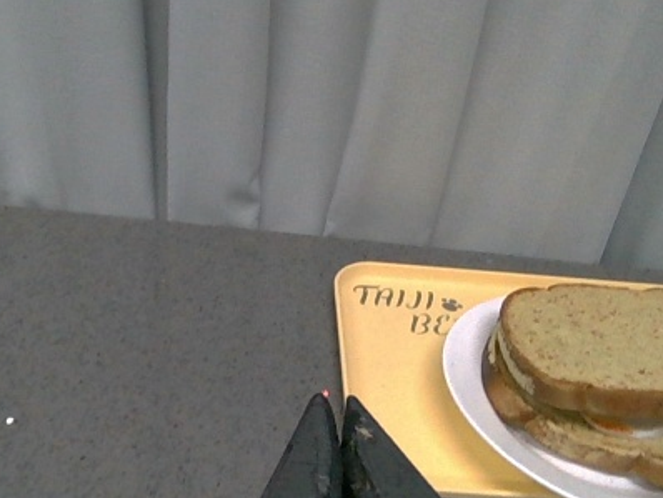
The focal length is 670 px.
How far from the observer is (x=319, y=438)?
0.084 metres

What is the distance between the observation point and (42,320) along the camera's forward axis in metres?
0.464

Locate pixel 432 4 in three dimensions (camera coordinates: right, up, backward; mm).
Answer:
(71, 175, -497)

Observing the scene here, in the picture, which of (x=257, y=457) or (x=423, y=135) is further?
(x=423, y=135)

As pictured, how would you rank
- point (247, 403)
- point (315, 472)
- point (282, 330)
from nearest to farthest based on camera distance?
point (315, 472)
point (247, 403)
point (282, 330)

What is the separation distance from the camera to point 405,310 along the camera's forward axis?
0.533 m

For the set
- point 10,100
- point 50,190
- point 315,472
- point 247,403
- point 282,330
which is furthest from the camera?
point 50,190

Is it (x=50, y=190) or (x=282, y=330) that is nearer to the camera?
(x=282, y=330)

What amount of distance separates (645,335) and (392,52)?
0.265 meters

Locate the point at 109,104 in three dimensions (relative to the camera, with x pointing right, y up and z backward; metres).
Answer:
(-0.183, 0.119, -0.540)

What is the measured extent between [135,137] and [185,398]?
24.8 centimetres

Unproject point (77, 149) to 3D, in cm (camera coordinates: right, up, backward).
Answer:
(-22.0, 8.7, -56.3)

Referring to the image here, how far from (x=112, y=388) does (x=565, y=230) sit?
1.376 feet

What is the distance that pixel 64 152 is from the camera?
0.563 m

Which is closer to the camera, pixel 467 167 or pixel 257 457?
pixel 257 457

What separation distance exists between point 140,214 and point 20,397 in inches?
9.36

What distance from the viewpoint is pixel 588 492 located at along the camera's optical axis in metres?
0.360

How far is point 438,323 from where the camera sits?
52.4cm

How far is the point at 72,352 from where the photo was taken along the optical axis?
17.38 inches

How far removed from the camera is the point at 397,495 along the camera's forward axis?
7.5 cm

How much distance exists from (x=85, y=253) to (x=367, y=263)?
0.237 m

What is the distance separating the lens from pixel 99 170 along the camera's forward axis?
0.574 m

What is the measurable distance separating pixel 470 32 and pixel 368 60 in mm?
76
